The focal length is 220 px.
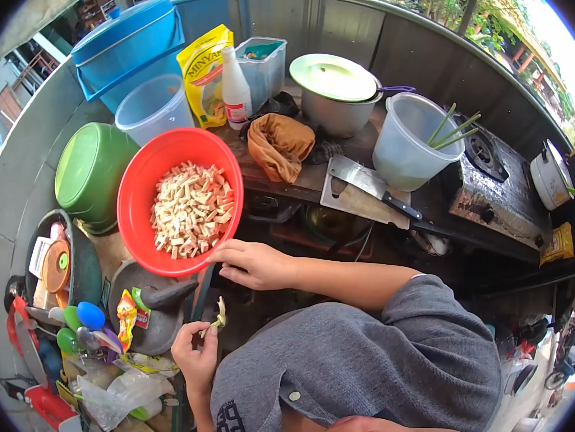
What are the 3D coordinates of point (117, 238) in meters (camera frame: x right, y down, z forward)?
(-0.512, 0.064, 0.518)

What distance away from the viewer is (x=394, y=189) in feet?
1.704

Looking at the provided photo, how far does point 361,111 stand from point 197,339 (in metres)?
0.635

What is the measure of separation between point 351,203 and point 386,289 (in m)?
0.264

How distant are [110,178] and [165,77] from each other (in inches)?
12.97

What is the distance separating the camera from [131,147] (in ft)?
1.698

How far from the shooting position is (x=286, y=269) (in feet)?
1.042

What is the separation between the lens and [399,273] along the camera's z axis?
0.304 m

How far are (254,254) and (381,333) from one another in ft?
0.662

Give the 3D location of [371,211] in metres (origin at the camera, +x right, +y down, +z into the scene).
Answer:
(0.205, -0.011, 0.514)

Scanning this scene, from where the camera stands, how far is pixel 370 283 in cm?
30.1

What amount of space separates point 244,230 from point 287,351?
1055mm

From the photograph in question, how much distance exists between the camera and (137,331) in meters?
0.402

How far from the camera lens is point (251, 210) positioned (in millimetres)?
1045

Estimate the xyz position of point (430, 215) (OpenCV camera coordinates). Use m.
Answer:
(0.392, -0.004, 0.515)

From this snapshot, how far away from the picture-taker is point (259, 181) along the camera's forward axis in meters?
0.530

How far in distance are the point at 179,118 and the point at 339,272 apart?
1.627 feet

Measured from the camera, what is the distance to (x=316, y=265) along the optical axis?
330 millimetres
